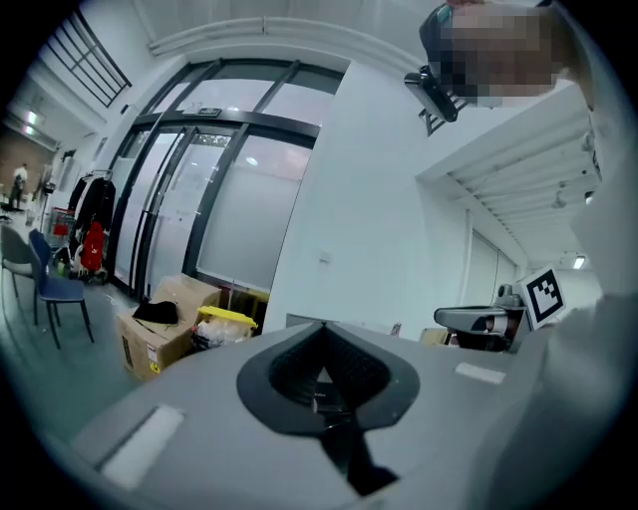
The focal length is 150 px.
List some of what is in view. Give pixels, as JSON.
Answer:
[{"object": "blue chair", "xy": [51, 285]}]

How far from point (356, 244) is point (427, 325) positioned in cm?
129.8

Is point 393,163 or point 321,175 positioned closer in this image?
point 321,175

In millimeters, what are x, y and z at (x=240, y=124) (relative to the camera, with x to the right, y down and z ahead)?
(-962, -1550, 1361)

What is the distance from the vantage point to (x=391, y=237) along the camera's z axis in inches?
53.53

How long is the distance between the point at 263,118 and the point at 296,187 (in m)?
1.017

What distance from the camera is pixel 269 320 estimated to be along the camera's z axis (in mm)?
1134

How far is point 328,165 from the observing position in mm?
1274

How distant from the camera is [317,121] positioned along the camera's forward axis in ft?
5.069

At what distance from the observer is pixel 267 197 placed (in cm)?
148.0

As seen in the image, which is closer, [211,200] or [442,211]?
[211,200]

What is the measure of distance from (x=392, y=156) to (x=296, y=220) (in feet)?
4.157

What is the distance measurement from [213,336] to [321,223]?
3.672 ft

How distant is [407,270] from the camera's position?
138.6 cm

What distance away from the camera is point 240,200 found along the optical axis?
143.7cm

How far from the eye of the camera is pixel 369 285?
4.291 ft

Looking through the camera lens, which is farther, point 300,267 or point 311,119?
point 311,119

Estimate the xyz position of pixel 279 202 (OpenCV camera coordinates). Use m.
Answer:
(-0.426, -0.517, 1.492)
